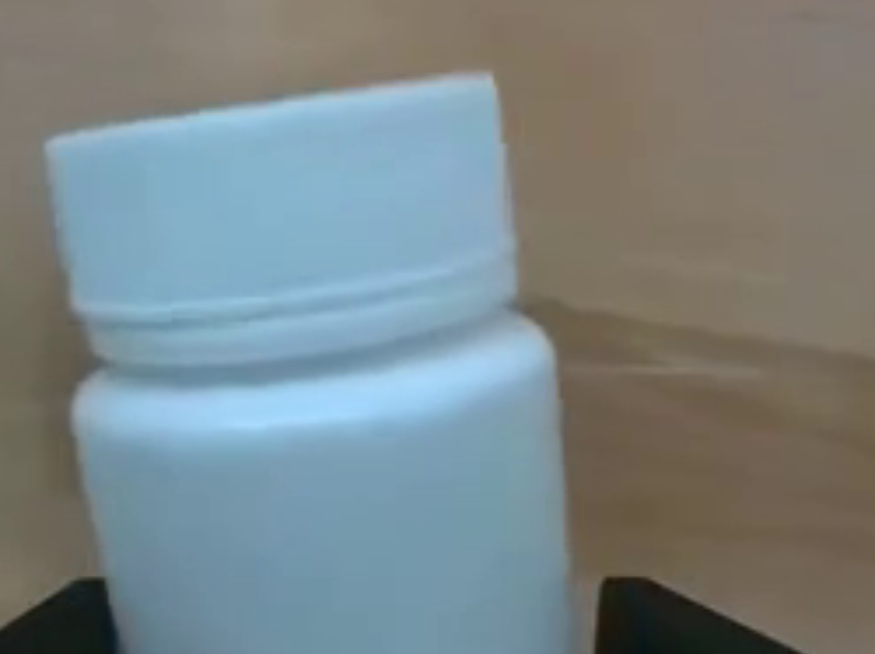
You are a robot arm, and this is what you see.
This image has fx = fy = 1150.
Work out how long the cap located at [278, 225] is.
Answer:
It's 3.1 cm long.
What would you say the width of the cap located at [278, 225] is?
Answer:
Something like 1.6 cm.
